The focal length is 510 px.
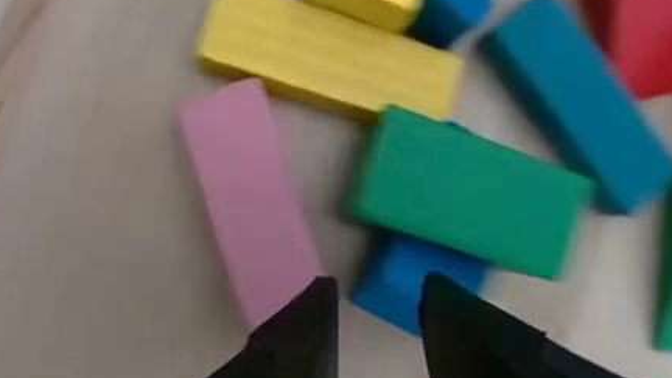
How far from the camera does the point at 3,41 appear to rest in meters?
0.141

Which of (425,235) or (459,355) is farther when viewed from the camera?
(425,235)

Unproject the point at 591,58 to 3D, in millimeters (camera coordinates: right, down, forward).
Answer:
(77, -39, 154)

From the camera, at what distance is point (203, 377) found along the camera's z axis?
144 millimetres

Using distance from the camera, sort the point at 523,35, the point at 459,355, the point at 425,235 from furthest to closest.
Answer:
the point at 523,35 > the point at 425,235 > the point at 459,355

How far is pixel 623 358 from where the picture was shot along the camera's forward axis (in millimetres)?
165

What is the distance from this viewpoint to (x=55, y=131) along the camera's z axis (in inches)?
5.59

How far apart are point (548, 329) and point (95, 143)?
0.150 m

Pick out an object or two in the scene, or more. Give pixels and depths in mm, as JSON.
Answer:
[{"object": "pink block", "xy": [248, 199], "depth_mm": 135}, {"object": "green block", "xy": [469, 192], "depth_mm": 129}]

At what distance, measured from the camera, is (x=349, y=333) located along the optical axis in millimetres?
151

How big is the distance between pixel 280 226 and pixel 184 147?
38 mm

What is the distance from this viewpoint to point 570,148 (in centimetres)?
15.5

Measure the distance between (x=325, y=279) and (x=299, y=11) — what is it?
75mm

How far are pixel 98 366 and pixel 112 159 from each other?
0.193ft

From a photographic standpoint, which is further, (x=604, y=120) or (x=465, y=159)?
(x=604, y=120)

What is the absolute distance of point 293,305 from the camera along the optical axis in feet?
0.287

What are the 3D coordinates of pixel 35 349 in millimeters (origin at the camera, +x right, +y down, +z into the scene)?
(-84, 45, 137)

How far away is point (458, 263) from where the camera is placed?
0.135m
